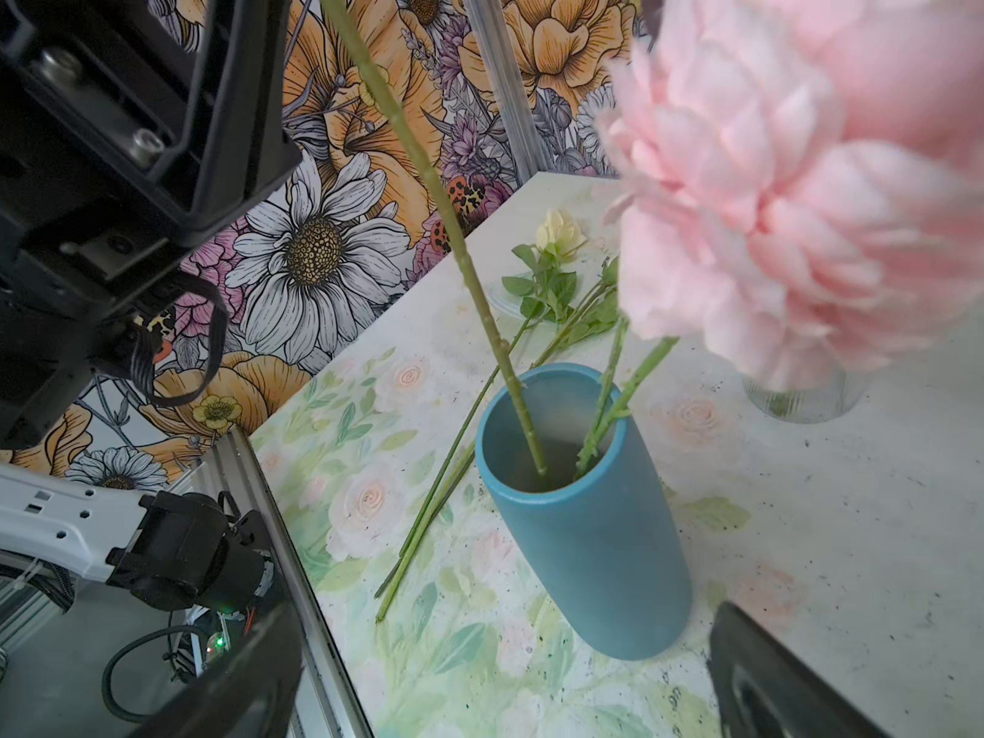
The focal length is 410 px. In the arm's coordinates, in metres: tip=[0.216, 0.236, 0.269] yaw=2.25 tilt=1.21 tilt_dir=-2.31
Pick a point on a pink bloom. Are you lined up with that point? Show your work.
Pink bloom: pixel (809, 126)
Going straight down, the gripper lands at: (645, 724)
Error right in the image ≈ 0.069 m
Error up in the image ≈ 0.037 m
Image right, in the arm's axes = (cos(yaw), sin(yaw)) = (cos(2.25), sin(2.25)) = (-0.628, 0.778)
Image up, in the arm's axes = (-sin(yaw), cos(yaw)) = (-0.778, -0.628)
Move = error right × image right + error up × image up = 0.069 × (-0.628, 0.778) + 0.037 × (-0.778, -0.628) = (-0.072, 0.030) m
New position = tip + move = (0.216, 0.236) + (-0.072, 0.030) = (0.144, 0.266) m
Distance to move = √((-0.072)² + 0.030²) = 0.078 m
Lined up (within 0.02 m)? 0.078 ≥ 0.02, so no
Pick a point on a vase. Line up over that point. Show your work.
Vase: pixel (591, 529)
Going straight down, the gripper lands at: (645, 724)
Error right in the image ≈ 0.012 m, after correcting for the viewing angle (in raw pixels, the point is left of the landing spot)
Error up in the image ≈ 0.050 m
Image right, in the arm's axes = (cos(yaw), sin(yaw)) = (cos(2.25), sin(2.25)) = (-0.628, 0.778)
Image up, in the arm's axes = (-sin(yaw), cos(yaw)) = (-0.778, -0.628)
Move = error right × image right + error up × image up = 0.012 × (-0.628, 0.778) + 0.050 × (-0.778, -0.628) = (-0.046, -0.022) m
New position = tip + move = (0.216, 0.236) + (-0.046, -0.022) = (0.170, 0.214) m
Distance to move = √((-0.046)² + (-0.022)²) = 0.051 m
Lined up already (within 0.02 m)? 0.051 ≥ 0.02, so no
